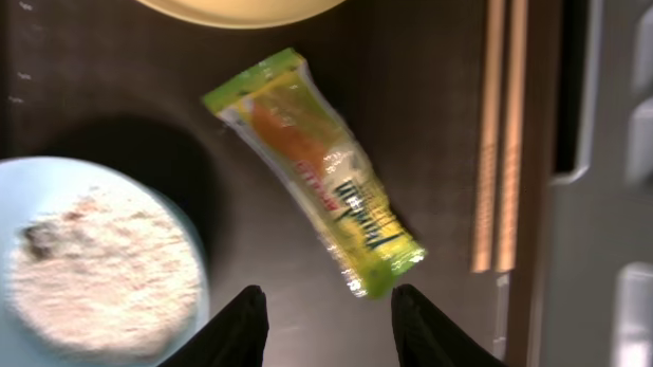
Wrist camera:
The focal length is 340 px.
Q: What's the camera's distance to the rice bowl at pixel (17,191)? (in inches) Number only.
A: 6.2
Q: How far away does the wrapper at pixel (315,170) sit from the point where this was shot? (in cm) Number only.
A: 18.4
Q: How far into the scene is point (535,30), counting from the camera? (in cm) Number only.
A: 18.9
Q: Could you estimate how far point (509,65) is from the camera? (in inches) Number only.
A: 7.5
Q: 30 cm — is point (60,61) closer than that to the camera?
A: Yep.
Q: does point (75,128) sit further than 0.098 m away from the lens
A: Yep.
